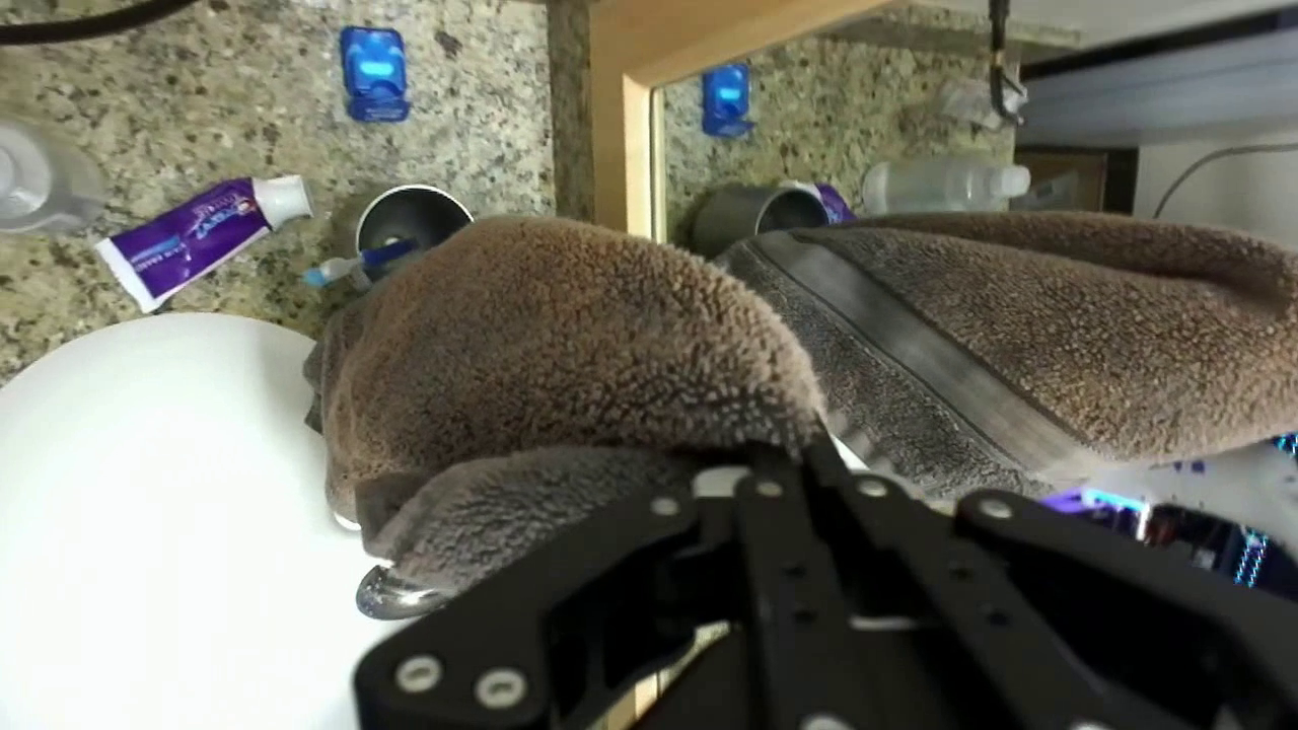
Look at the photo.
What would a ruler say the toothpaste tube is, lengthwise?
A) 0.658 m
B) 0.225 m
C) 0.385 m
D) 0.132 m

D

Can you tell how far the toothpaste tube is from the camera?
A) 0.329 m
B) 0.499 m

B

